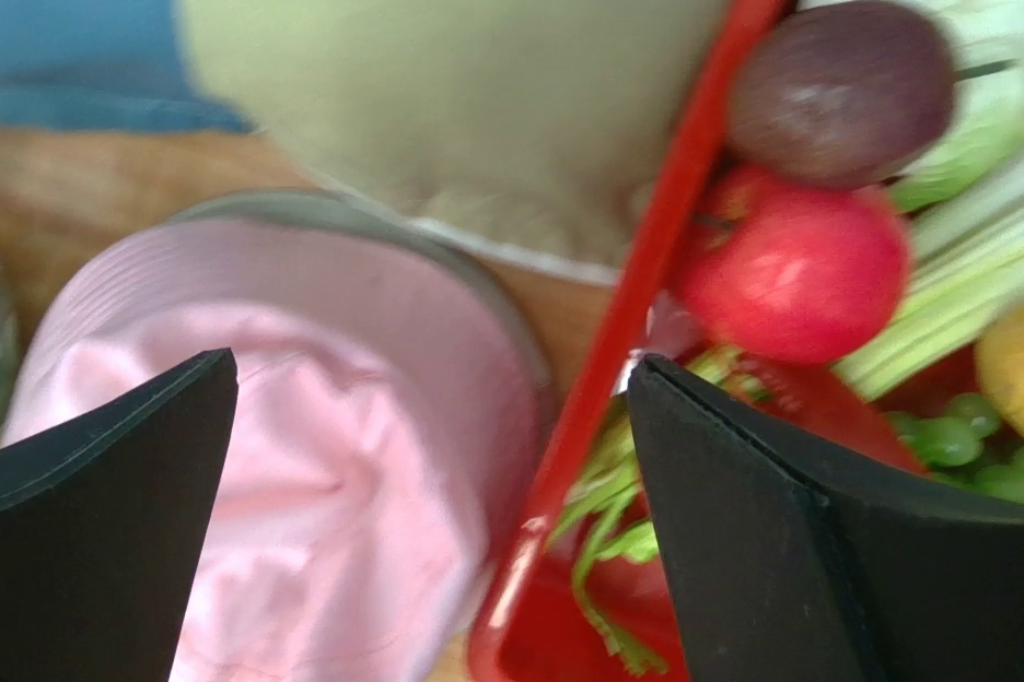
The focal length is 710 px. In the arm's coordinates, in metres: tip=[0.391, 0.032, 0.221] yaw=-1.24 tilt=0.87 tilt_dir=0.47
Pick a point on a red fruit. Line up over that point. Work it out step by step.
Red fruit: pixel (790, 270)
Where the gripper would land: (495, 313)
Gap right in the image ≈ 0.106 m
Gap up in the image ≈ 0.020 m
Image right, in the arm's axes = (cos(yaw), sin(yaw)) = (cos(-1.24), sin(-1.24)) = (0.325, -0.946)
Image up, in the arm's axes = (-sin(yaw), cos(yaw)) = (0.946, 0.325)
Move = gap right · image right + gap up · image up = 0.106 · (0.325, -0.946) + 0.020 · (0.946, 0.325) = (0.053, -0.094) m
Goal = tip + move = (0.391, 0.032) + (0.053, -0.094) = (0.444, -0.062) m
Distance to move = √(0.053² + (-0.094)²) = 0.108 m
Lined up already (within 0.02 m)? 0.108 ≥ 0.02, so no
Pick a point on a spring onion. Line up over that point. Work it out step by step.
Spring onion: pixel (988, 281)
Where the gripper would land: (495, 313)
Gap right in the image ≈ 0.191 m
Gap up in the image ≈ 0.015 m
Image right, in the arm's axes = (cos(yaw), sin(yaw)) = (cos(-1.24), sin(-1.24)) = (0.325, -0.946)
Image up, in the arm's axes = (-sin(yaw), cos(yaw)) = (0.946, 0.325)
Move = gap right · image right + gap up · image up = 0.191 · (0.325, -0.946) + 0.015 · (0.946, 0.325) = (0.076, -0.176) m
Goal = tip + move = (0.391, 0.032) + (0.076, -0.176) = (0.467, -0.144) m
Distance to move = √(0.076² + (-0.176)²) = 0.192 m
Lined up already (within 0.02 m)? 0.192 ≥ 0.02, so no
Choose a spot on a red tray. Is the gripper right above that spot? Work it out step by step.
Red tray: pixel (659, 239)
Where the gripper would land: (495, 313)
Gap right in the image ≈ 0.063 m
Gap up in the image ≈ 0.030 m
Image right, in the arm's axes = (cos(yaw), sin(yaw)) = (cos(-1.24), sin(-1.24)) = (0.325, -0.946)
Image up, in the arm's axes = (-sin(yaw), cos(yaw)) = (0.946, 0.325)
Move = gap right · image right + gap up · image up = 0.063 · (0.325, -0.946) + 0.030 · (0.946, 0.325) = (0.049, -0.050) m
Goal = tip + move = (0.391, 0.032) + (0.049, -0.050) = (0.440, -0.018) m
Distance to move = √(0.049² + (-0.050)²) = 0.070 m
Lined up (within 0.02 m)? 0.070 ≥ 0.02, so no
